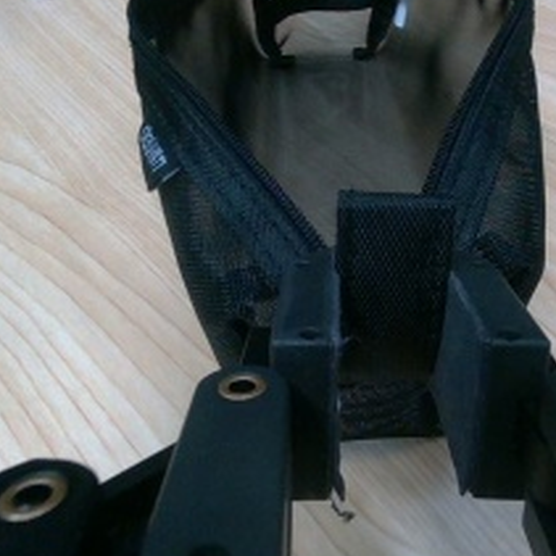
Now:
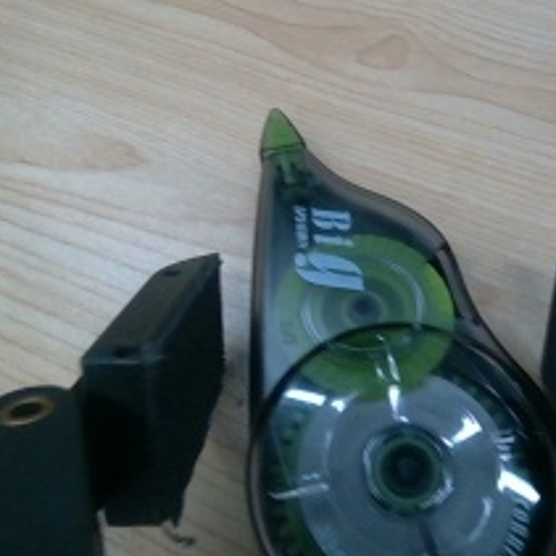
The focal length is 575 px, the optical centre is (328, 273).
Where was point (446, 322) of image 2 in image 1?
out of view
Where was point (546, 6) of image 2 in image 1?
out of view
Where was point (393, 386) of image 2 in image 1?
out of view
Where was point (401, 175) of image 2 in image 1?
out of view
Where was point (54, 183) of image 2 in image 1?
out of view
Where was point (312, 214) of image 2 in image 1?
out of view
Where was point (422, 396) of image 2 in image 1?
out of view
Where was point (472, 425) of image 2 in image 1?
out of view
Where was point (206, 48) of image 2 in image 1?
out of view
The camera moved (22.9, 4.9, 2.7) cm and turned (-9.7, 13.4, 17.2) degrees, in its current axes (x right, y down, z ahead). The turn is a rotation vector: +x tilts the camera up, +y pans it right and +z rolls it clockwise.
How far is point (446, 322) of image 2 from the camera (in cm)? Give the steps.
Same point in image 1: out of view, so can't triangulate
Depth by eye ≈ 9.6 cm
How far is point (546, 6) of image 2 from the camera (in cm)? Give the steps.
Same point in image 1: out of view, so can't triangulate
Depth by eye ≈ 16.0 cm
